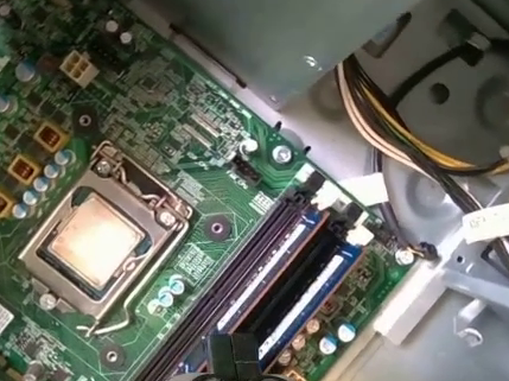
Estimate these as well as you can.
(1) Is the gripper opening of 2.1 cm too narrow to fit around the CPU socket? True or false?
Solution: true
(2) In this wrist photo, which way must the CPU socket be shifted sideways to sit at the horizontal centre?
Solution: right
(3) In camera terms, the target is the motherboard at pixel column 64, row 209: what left/right, up/down and forward/back move should the CPU socket at pixel column 119, row 223 make to get there? In centimeters, please.
Solution: 2.4 to the left; 0.6 up; 0.0 forward
